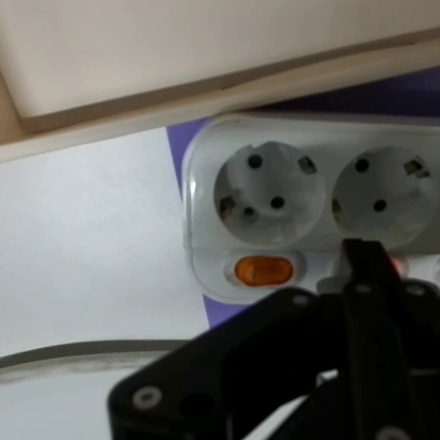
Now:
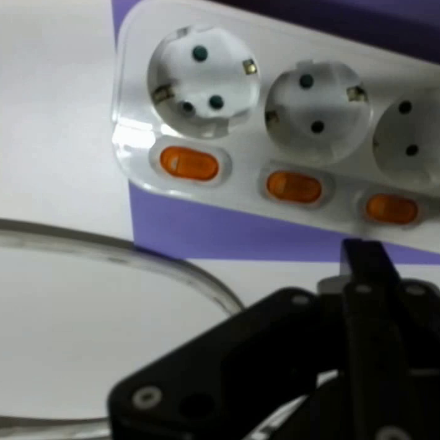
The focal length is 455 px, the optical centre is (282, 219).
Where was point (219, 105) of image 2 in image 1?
[280, 204]
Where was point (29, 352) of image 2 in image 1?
out of view
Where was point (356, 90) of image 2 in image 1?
[415, 165]
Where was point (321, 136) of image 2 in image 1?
[385, 214]
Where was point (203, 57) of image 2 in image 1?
[258, 164]
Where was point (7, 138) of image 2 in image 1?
[72, 267]
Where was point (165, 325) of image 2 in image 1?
hidden
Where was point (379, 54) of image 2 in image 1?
[438, 132]
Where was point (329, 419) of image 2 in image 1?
on the gripper
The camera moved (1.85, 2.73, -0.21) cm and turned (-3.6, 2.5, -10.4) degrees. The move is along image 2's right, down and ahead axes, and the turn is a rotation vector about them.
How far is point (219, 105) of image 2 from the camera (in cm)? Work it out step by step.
Same point in image 1: (280, 204)
Lens distortion: small
Corrected for the turn = (280, 204) rotated by (3.6, -2.5, 10.4) degrees = (266, 173)
Disparity in y = 173 - 105 = 68 px
Pixels from centre = 173 - 219 = -46 px
Depth = (focal length · move down - pixels from centre · move ahead) / disparity = (455 · 2.73 - (-46) · (-0.21)) / 68 = (1242.15 - 9.66) / 68 = 1232.49 / 68 = 18.1 cm
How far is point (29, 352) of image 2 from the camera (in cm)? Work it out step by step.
Same point in image 1: out of view, so can't triangulate
Depth by eye ≈ 25.5 cm
